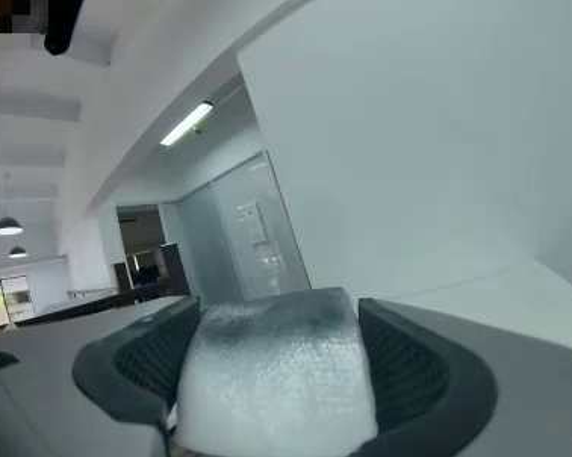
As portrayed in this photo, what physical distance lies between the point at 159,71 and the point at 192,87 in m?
0.478

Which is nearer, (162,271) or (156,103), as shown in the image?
(156,103)

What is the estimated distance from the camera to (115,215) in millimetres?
3704

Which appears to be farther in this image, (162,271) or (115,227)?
(115,227)

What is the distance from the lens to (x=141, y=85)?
1.502 m

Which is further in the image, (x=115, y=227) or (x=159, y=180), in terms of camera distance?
(x=159, y=180)

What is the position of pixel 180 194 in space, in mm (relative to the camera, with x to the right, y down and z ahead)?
(-2283, -694, 4641)

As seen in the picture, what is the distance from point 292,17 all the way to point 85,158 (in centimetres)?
352.7

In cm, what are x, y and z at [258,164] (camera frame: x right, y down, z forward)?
(-46.5, -105.8, 365.3)

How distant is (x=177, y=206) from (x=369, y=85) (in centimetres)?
504.7

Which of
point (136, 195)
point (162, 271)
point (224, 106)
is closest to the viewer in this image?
point (162, 271)

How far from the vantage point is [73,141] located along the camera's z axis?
119.78 inches

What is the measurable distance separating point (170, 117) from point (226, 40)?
767 millimetres

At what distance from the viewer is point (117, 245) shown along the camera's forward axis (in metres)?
3.672

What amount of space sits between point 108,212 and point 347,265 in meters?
4.427

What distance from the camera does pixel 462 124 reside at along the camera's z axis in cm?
63.1

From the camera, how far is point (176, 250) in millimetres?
1844

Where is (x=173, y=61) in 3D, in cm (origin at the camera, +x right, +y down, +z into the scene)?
(-80.6, -116.1, 124.5)

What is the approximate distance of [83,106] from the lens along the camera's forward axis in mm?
2524

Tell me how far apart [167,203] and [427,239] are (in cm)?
511.0

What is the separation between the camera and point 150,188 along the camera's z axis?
14.060ft

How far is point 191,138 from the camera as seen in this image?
412.4 centimetres

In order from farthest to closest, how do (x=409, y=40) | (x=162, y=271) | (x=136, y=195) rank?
1. (x=136, y=195)
2. (x=162, y=271)
3. (x=409, y=40)
